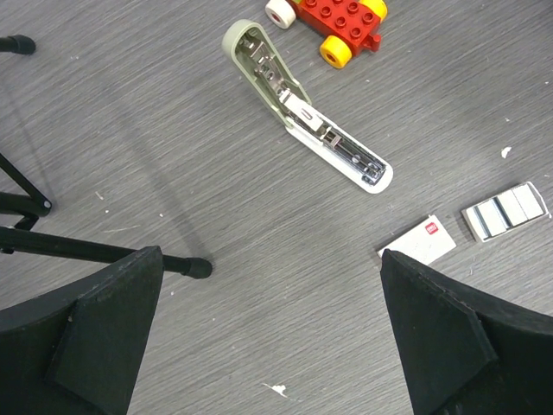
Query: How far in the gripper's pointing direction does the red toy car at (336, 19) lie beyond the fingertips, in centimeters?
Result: 23.9 cm
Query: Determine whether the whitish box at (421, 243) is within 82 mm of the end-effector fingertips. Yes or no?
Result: no
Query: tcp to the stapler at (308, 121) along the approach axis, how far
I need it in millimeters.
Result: 165 mm
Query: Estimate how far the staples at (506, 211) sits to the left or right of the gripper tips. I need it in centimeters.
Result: right 18.7 cm
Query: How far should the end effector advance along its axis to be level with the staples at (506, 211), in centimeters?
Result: 10.7 cm
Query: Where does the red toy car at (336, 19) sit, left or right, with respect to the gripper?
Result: right
